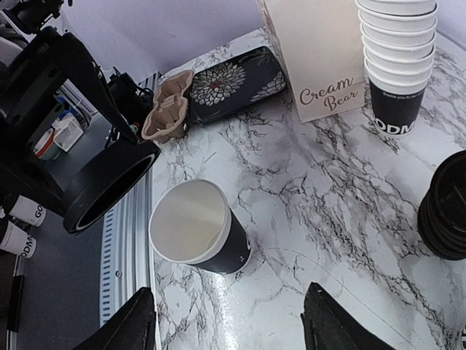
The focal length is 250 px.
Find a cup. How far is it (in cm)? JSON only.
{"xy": [196, 231], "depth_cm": 27.2}
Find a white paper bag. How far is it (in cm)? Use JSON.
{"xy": [314, 33], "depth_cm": 26.0}
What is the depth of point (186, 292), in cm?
30.5
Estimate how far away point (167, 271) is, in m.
0.334
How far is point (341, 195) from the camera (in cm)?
29.4
